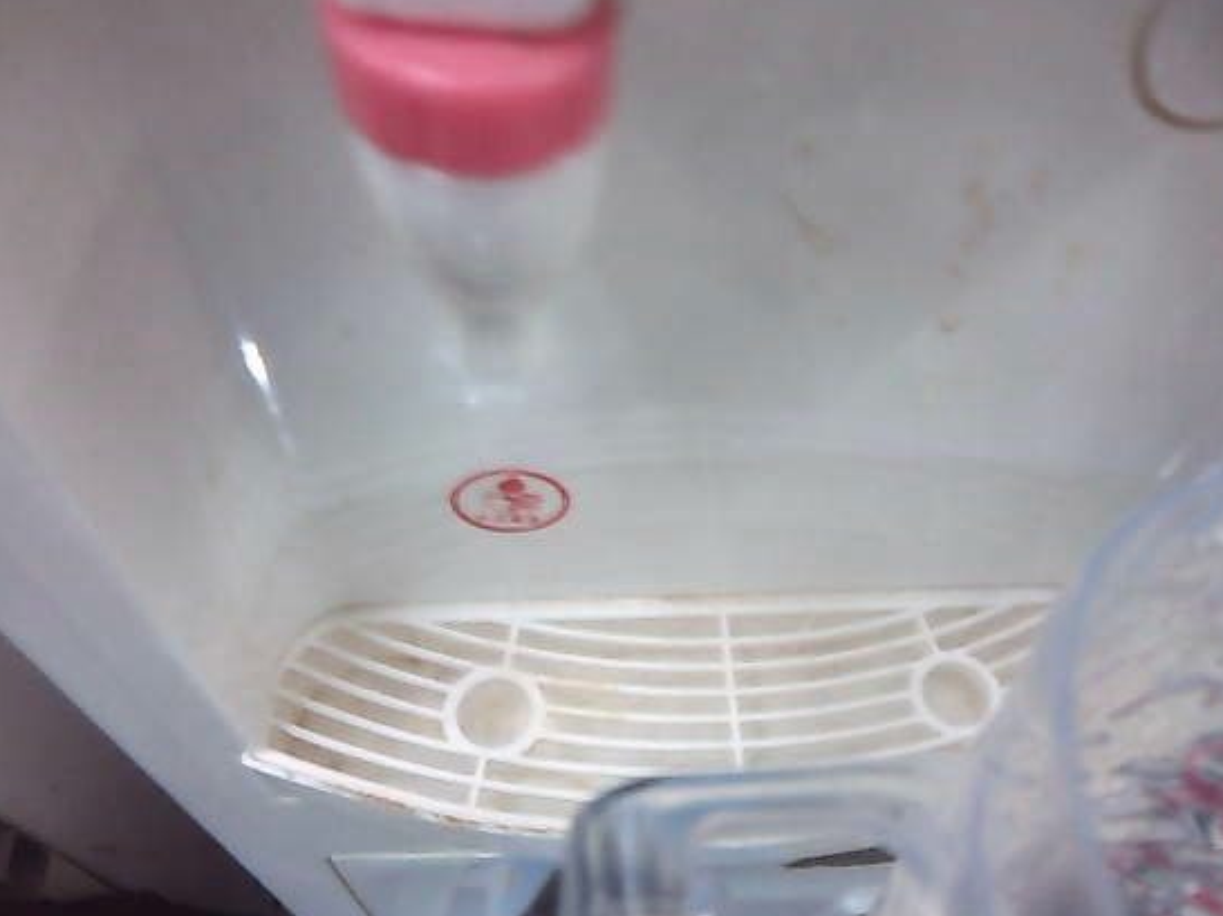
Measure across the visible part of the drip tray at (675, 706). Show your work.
True size ~ 18.3 cm
Edges: (268, 728), (998, 702)
Apparent size = sqrt((998 - 268)**2 + (728 - 702)**2) = 730 px
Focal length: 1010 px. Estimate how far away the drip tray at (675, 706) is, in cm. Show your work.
Distance = focal length * true size / apparent size = 1010 * 18.3 / 730 = 25.3 cm
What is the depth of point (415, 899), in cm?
36.5
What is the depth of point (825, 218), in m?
0.162
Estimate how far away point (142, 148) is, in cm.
13.4
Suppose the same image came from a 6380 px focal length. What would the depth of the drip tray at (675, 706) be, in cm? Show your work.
Distance = focal length * true size / apparent size = 6380 * 18.3 / 730 = 159.9 cm
